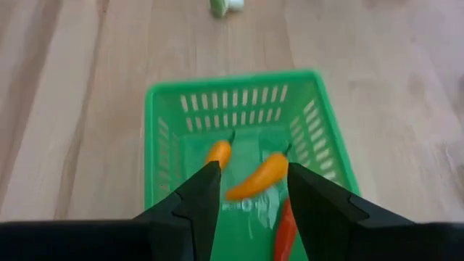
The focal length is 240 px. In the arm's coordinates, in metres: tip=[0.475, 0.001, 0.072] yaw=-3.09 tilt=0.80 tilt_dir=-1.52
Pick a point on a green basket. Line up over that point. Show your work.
Green basket: at (239, 145)
Where the gripper would land: (248, 197)
Gap right in the image ≈ -0.006 m
Gap up in the image ≈ 0.042 m
Image right, in the arm's axes = (cos(yaw), sin(yaw)) = (cos(-3.09), sin(-3.09)) = (-0.999, -0.052)
Image up, in the arm's axes = (-sin(yaw), cos(yaw)) = (0.052, -0.999)
Move = gap right × image right + gap up × image up = -0.006 × (-0.999, -0.052) + 0.042 × (0.052, -0.999) = (0.008, -0.042) m
Target = tip + move = (0.475, 0.001) + (0.008, -0.042) = (0.483, -0.041) m
Distance to move = √(0.008² + (-0.042)²) = 0.043 m
Lined up to begin with (within 0.02 m)? 0.043 ≥ 0.02, so no
